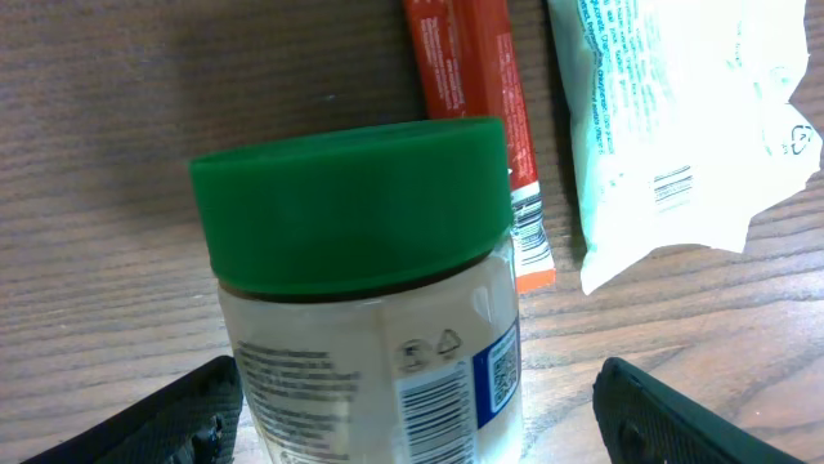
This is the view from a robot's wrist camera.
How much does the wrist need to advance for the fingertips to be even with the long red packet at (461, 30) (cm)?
4.4

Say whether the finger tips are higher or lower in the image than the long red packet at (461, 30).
lower

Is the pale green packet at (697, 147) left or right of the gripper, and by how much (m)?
right by 0.079

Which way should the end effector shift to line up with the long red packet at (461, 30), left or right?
right

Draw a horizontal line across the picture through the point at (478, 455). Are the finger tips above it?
yes

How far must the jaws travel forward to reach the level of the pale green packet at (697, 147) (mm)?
43

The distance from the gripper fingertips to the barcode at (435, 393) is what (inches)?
1.0

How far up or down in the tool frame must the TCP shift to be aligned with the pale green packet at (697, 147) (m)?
up by 0.043

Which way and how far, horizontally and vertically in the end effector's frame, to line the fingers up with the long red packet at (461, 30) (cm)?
right by 1.2, up by 7.2

